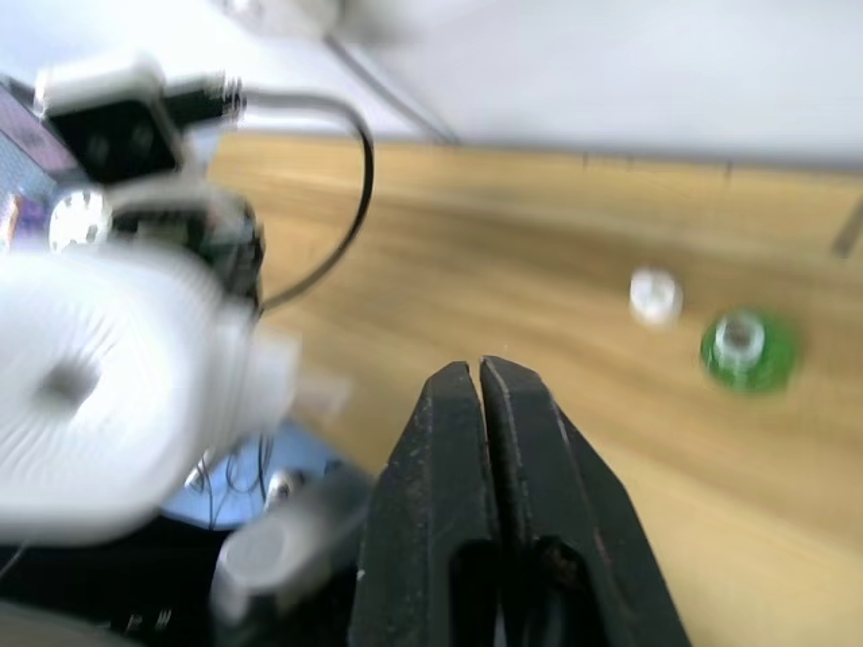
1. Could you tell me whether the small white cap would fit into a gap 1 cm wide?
No
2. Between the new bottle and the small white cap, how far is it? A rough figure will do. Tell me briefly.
Roughly 6 cm.
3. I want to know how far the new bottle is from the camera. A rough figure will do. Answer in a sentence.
The depth is 27 cm.
